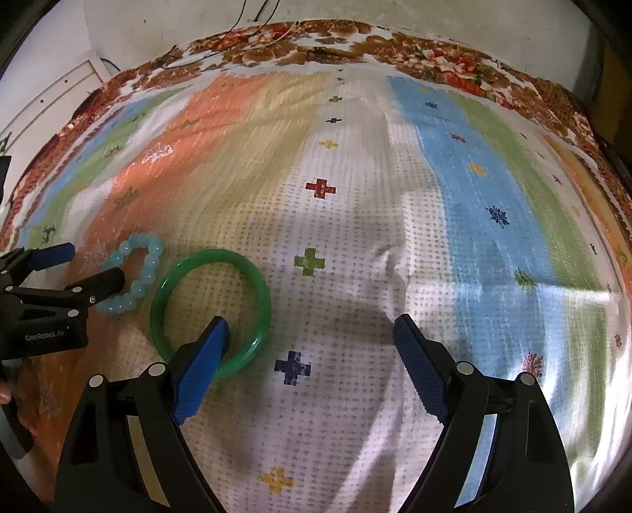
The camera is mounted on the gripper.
Of point (212, 190) and point (370, 94), the one with the larger depth is point (370, 94).
The range offset of point (162, 203) beyond point (187, 377) is 9.8 cm.
Point (262, 202) appears at a camera distance of 15.6 cm.
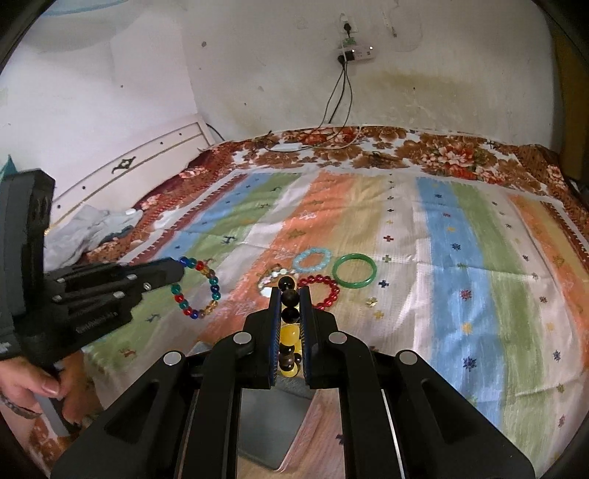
Of point (231, 99) and point (181, 287), the one with the larger depth is point (231, 99).
The range offset of point (180, 132) beyond point (265, 422) is 87.6 cm.
Point (288, 243) appears at a camera distance of 45.4 cm.
